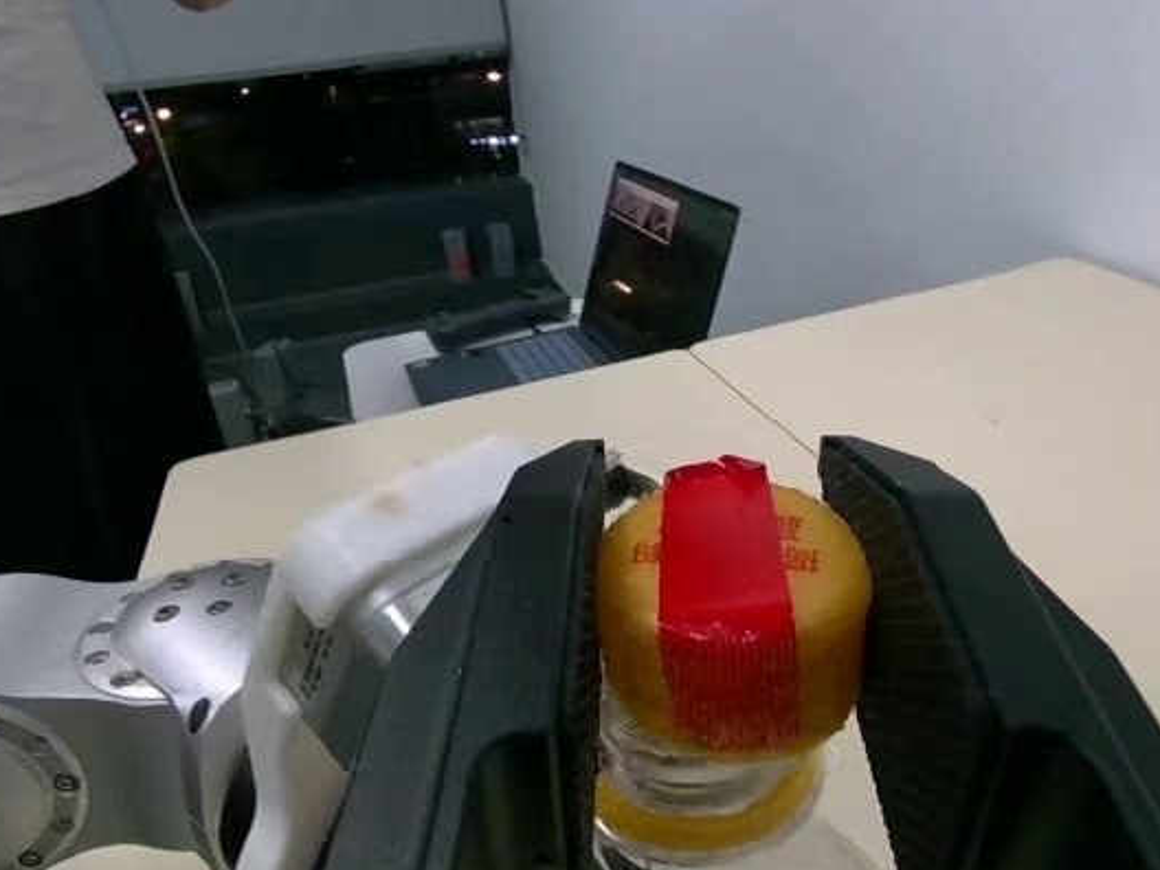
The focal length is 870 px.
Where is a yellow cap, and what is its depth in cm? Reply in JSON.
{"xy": [824, 565], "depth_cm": 7.9}
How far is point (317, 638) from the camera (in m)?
0.119
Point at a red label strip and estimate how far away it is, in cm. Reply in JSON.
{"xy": [728, 631], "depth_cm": 7.2}
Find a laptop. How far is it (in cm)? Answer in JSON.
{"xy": [664, 236], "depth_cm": 91.5}
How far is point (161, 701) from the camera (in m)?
0.184
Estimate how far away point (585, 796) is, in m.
0.065
